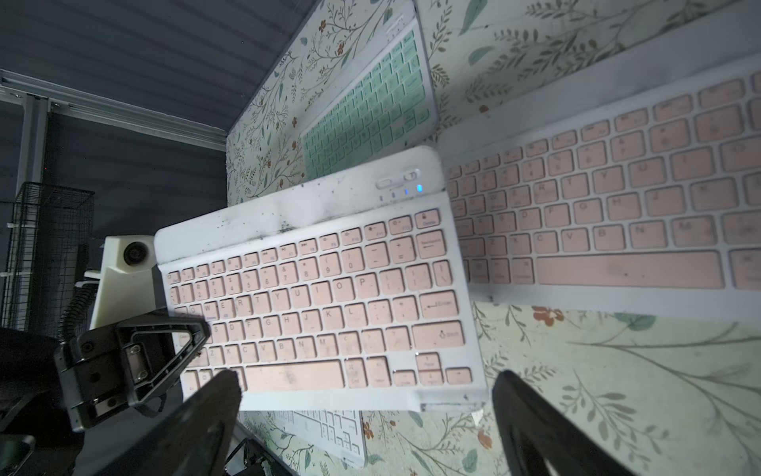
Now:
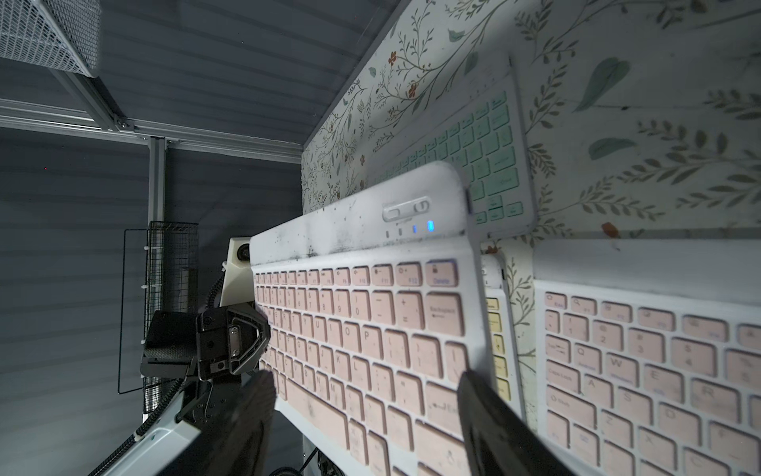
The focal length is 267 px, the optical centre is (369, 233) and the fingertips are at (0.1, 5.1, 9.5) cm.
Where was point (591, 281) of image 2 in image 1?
[474, 147]
